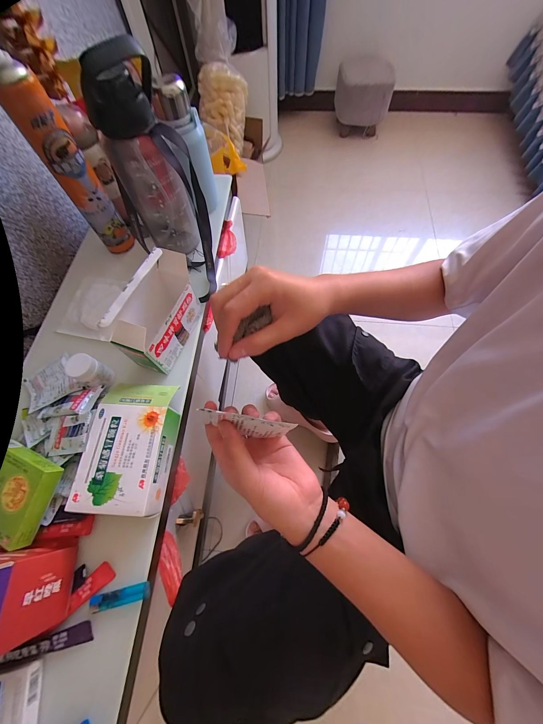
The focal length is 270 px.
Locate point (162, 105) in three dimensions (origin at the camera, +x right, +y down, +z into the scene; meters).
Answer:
(-0.197, -0.464, 0.484)

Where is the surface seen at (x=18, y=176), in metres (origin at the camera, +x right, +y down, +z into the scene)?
(-0.552, -0.404, 0.582)

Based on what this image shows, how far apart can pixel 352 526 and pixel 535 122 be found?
6.411 ft

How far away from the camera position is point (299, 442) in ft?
2.721

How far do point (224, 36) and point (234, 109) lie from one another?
20.8 cm

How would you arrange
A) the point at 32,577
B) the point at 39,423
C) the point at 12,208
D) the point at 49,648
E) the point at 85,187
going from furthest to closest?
the point at 12,208
the point at 85,187
the point at 39,423
the point at 49,648
the point at 32,577

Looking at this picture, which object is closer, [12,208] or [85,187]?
[85,187]

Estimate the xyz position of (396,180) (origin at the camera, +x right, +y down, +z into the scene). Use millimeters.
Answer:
(625, -908, 1335)

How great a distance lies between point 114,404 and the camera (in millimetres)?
423

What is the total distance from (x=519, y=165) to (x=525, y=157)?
1.34 inches

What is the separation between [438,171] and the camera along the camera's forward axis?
51.63 inches

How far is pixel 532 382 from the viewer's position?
20.0cm

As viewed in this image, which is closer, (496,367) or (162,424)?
(496,367)

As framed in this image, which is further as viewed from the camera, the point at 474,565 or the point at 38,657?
the point at 38,657

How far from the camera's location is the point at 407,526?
324mm

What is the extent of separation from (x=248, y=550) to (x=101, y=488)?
23.7 centimetres

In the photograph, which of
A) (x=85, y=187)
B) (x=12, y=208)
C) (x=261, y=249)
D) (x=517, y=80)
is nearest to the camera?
(x=85, y=187)

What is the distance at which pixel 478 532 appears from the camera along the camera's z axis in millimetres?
240

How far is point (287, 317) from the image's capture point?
0.824ft

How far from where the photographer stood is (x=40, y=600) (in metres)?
0.317

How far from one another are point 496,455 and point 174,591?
45.8 centimetres

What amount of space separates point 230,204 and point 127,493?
76.4 cm

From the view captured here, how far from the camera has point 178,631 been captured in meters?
0.326
